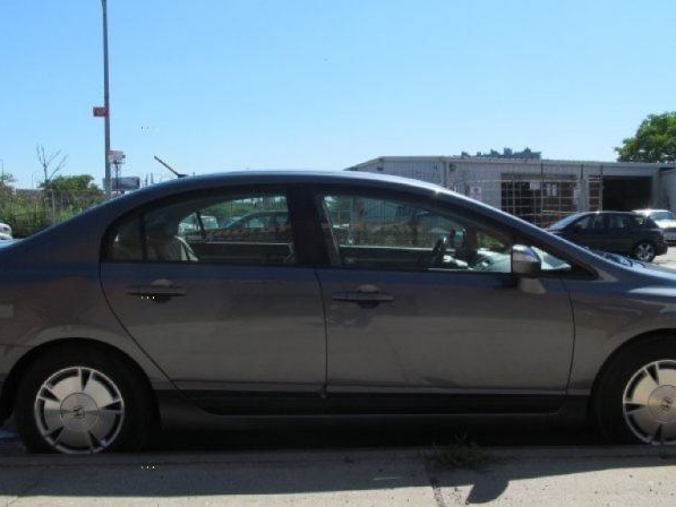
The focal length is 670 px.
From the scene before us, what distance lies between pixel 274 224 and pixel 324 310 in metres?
0.59

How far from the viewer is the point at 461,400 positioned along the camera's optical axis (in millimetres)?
3619

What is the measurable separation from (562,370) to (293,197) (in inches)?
69.6

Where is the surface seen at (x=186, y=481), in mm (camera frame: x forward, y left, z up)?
(3273, 730, -1101)

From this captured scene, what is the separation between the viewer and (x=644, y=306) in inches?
140

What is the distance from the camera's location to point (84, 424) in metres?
3.71

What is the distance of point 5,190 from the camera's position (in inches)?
1245

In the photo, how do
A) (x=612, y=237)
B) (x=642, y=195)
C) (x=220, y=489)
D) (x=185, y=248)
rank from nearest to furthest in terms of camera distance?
(x=220, y=489) → (x=185, y=248) → (x=612, y=237) → (x=642, y=195)

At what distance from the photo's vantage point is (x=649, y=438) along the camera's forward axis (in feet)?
12.1

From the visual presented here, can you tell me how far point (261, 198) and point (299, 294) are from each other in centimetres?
63

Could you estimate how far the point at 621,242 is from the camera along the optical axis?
59.1 ft

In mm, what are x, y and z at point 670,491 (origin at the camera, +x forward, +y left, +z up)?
(3040, -1544, -1105)

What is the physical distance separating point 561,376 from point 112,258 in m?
2.54

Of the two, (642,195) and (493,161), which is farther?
(642,195)

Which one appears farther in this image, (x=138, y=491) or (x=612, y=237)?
(x=612, y=237)

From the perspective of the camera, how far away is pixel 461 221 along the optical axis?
3.75 metres

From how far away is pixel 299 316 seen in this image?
3560 millimetres

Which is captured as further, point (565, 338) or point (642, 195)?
point (642, 195)

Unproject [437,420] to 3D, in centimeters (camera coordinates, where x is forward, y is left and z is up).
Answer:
(366, -55, -92)

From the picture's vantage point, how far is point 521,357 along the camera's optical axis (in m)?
3.58

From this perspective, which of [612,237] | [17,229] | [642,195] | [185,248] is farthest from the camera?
[642,195]

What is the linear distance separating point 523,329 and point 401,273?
0.73m

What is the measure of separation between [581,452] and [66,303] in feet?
9.35
